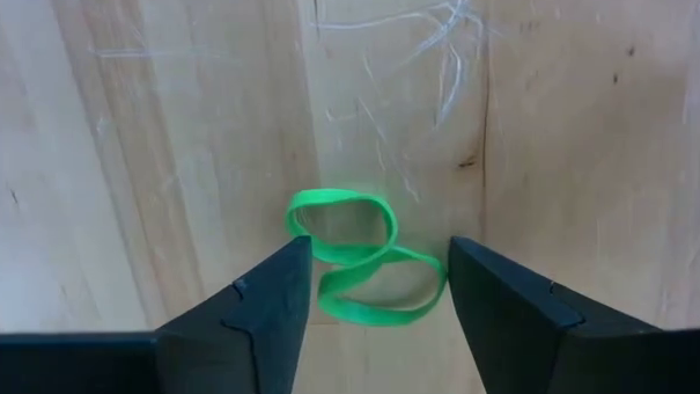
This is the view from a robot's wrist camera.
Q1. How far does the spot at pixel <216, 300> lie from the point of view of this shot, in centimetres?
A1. The spot at pixel <216, 300> sits about 6.8cm away.

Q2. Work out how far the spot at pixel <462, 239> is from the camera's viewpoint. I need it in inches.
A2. 4.1in.

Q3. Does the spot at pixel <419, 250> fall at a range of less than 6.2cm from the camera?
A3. No

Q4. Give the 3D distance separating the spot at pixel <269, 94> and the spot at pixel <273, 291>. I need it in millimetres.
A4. Around 54mm, point to point.

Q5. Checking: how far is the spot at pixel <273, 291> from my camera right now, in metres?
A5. Around 0.072m.

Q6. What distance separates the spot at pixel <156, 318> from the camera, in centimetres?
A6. Maybe 13.1cm.

